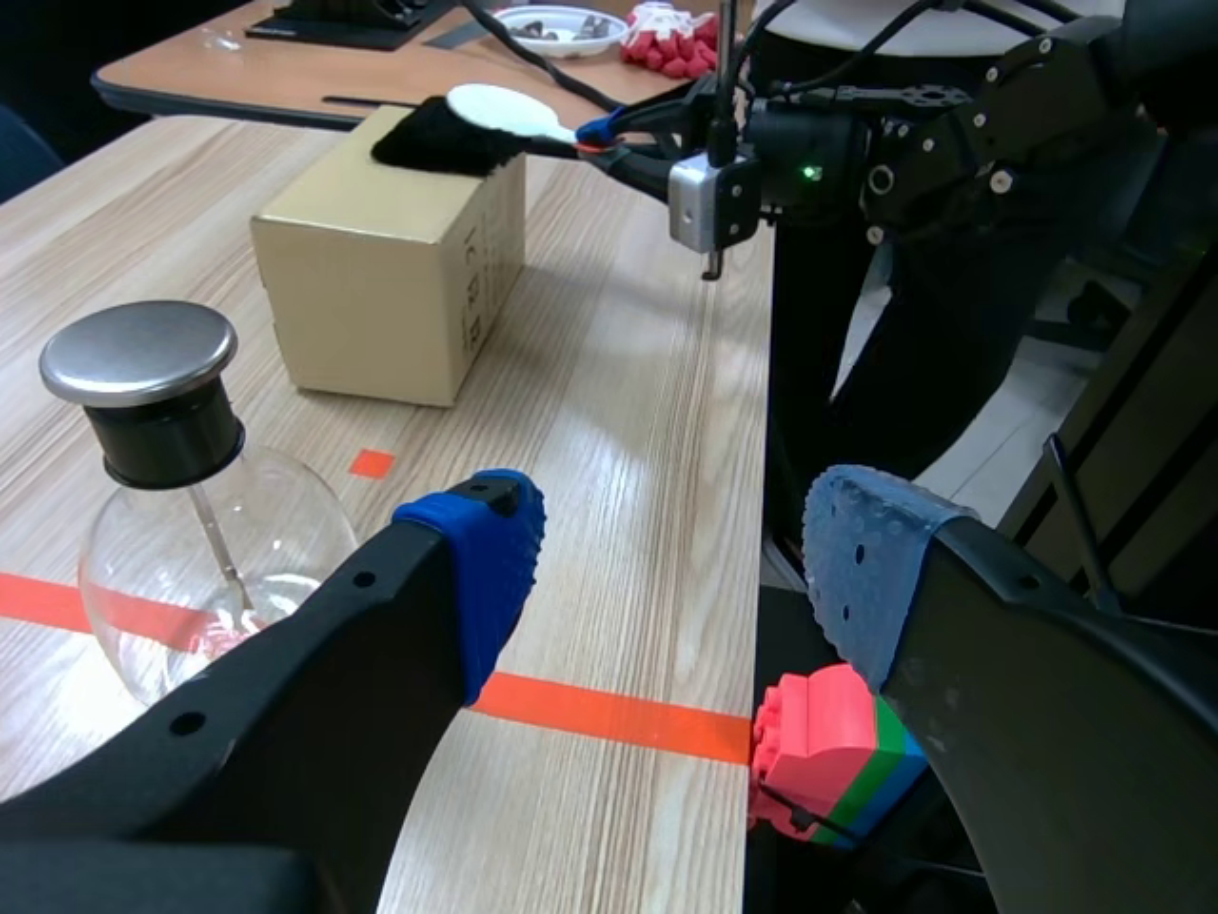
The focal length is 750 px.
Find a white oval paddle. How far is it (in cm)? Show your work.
Location: (505, 111)
Opposite edges: (445, 97), (560, 122)
Span in the image = √((560 - 445)² + (122 - 97)²) = 118 px
True span ≈ 7.2 cm
Distance = focal length × true span / span in the image = 750 × 7.2 / 118 = 45.8 cm
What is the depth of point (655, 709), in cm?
30.6
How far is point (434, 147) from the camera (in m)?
0.423
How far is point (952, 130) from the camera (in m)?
0.370
